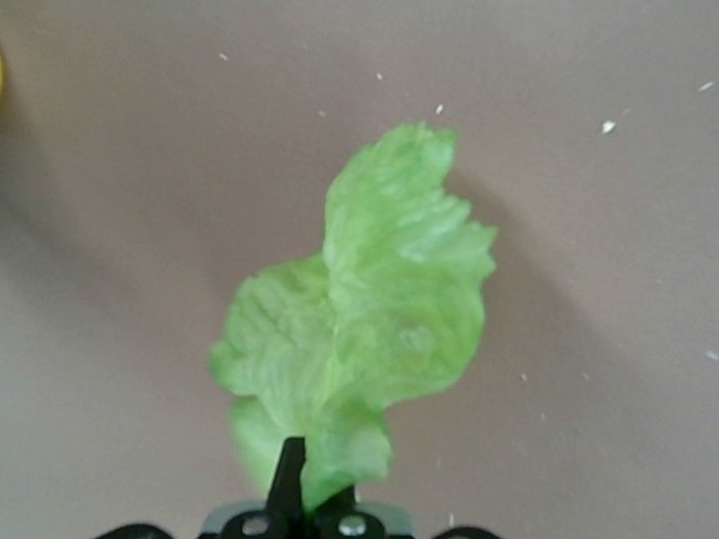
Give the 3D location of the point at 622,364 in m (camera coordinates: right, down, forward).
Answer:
(0.083, 0.030, 0.206)

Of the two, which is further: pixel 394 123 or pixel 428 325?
pixel 394 123

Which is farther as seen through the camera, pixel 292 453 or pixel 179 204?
pixel 179 204

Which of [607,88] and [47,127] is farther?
[47,127]

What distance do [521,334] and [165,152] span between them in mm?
146

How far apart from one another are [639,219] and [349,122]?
0.098 meters

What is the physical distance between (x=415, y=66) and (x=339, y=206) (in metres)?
0.062

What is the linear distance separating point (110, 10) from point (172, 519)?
208 mm

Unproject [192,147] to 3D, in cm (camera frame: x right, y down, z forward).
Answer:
(-6.2, -4.6, 24.2)

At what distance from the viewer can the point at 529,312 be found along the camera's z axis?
8.38 inches

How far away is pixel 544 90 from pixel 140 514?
239mm

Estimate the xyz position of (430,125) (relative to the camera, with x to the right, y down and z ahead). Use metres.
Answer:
(0.023, -0.047, 0.211)

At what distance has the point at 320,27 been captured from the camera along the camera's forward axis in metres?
0.217

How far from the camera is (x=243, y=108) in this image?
0.232 meters

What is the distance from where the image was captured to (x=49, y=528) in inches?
12.17

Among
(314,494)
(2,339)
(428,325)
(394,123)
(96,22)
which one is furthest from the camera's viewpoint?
(2,339)

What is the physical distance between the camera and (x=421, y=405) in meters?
0.233

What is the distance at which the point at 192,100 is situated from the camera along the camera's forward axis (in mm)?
239

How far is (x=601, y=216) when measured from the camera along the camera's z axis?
0.199 metres

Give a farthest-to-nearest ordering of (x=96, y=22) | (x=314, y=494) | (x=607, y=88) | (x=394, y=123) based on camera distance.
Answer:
(x=96, y=22)
(x=394, y=123)
(x=607, y=88)
(x=314, y=494)

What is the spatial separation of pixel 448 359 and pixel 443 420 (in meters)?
0.078

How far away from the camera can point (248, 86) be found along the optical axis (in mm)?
230

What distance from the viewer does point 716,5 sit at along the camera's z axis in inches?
7.00
